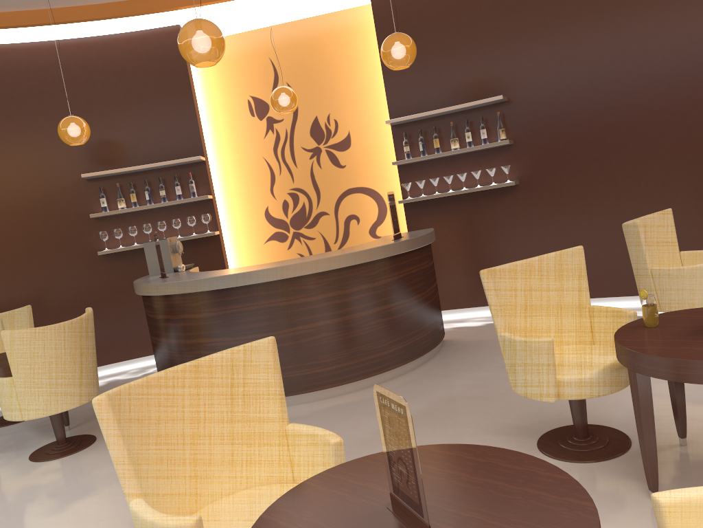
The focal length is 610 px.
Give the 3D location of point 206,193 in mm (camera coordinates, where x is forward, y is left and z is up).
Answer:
(7140, 1703, 825)

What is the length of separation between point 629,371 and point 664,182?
3769 mm

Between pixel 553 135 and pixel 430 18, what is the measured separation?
5.95 ft

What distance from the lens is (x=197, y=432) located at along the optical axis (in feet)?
7.52

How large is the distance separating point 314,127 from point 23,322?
3950 millimetres

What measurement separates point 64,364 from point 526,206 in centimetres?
460

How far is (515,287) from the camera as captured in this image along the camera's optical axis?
11.4 ft

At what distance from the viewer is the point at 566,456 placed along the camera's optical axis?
3141 mm

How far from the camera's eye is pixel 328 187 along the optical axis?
25.4 feet

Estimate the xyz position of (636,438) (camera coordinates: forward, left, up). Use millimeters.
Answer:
(3220, -1509, -924)

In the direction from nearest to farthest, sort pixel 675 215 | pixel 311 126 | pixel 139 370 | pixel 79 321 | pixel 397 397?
1. pixel 397 397
2. pixel 79 321
3. pixel 675 215
4. pixel 139 370
5. pixel 311 126

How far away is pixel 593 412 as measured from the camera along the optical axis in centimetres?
366

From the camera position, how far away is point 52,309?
6.87 metres

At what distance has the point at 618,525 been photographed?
2.49 meters

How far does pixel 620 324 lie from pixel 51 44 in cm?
653

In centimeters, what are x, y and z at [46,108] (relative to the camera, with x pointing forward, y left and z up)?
(678, 340, 173)

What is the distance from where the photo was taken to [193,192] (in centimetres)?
698

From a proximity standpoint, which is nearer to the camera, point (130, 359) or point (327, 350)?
point (327, 350)

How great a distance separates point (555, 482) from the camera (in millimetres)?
1578

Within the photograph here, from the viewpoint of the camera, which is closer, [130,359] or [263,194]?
[130,359]

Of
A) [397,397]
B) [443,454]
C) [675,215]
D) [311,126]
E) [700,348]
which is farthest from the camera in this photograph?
[311,126]

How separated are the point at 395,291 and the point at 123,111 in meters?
4.07

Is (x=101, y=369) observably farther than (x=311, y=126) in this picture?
No
